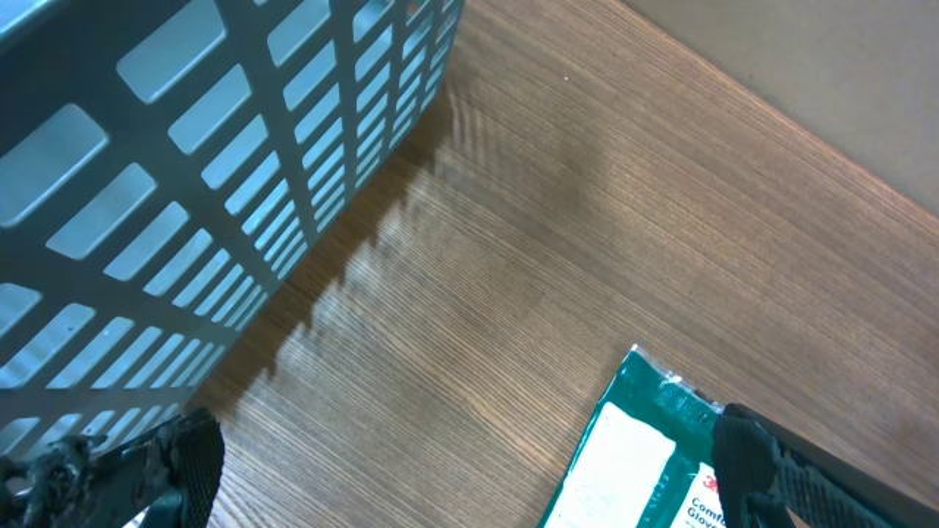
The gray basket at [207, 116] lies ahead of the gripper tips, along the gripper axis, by 5.8 cm.
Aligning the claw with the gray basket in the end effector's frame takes 6.9 cm to the left and 5.3 cm up.
